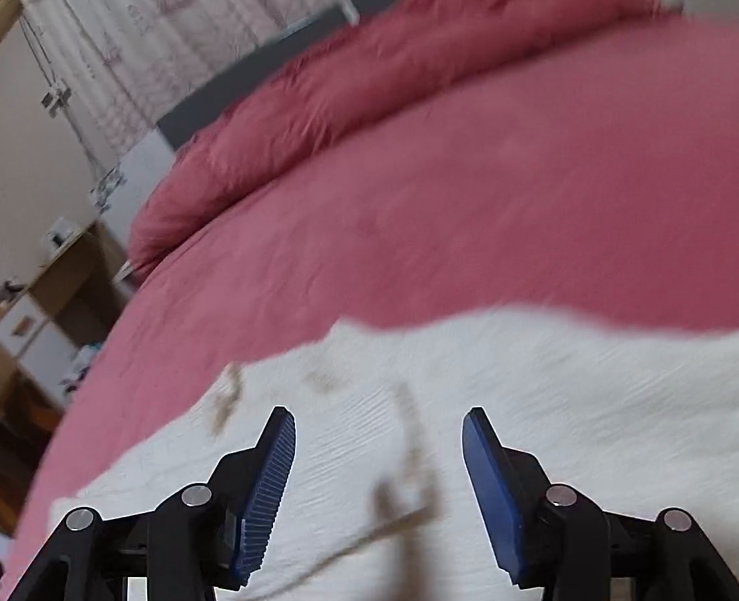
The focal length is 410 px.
Question: Find the distance between point (699, 183) and the pants at (612, 405). No need to be exact.
Answer: Approx. 22 cm.

Question: Find the distance between point (367, 418) and point (102, 323). No need to be exact.
Answer: Approx. 234 cm.

Question: Find the distance between point (537, 398) and point (142, 451). No need to be exact.
Answer: Approx. 31 cm.

Question: Find the distance between point (103, 218) and point (548, 389). No need to be exact.
Answer: Approx. 207 cm.

Question: depth of point (102, 323) relative to point (548, 389), how much more
No need to be exact.
Answer: Approx. 182 cm.

Question: Work out whether point (142, 451) or the pants at (612, 405) is the more distant one.
Answer: Point (142, 451).

Question: closest to cam between point (699, 183) and point (103, 218)?
Answer: Point (699, 183).

Question: From the camera, how far is point (537, 398)? No need to be exact.
Answer: Approx. 17 cm.

